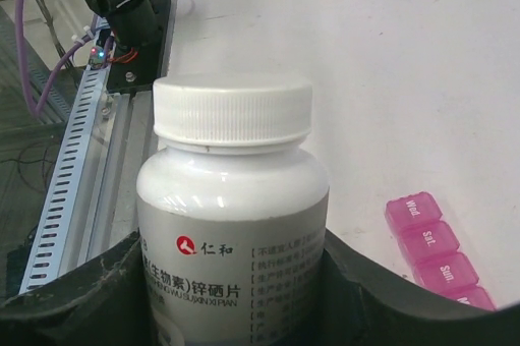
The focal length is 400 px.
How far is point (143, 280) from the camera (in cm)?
11.1
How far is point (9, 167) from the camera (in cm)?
138.8
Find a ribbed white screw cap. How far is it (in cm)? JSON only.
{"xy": [208, 110], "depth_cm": 8.3}
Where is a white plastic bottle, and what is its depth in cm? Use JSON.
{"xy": [232, 205], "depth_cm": 8.5}
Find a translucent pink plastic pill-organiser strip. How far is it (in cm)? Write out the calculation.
Location: (429, 245)
Endpoints: (413, 271), (459, 245)
Span in pixels = sqrt((459 - 413)^2 + (271 - 245)^2) = 53 px
Physical span: about 4.2 cm
Distance from the camera = focal length * physical span / span in pixels = 400 * 4.2 / 53 = 31.7 cm
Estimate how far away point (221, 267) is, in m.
0.09
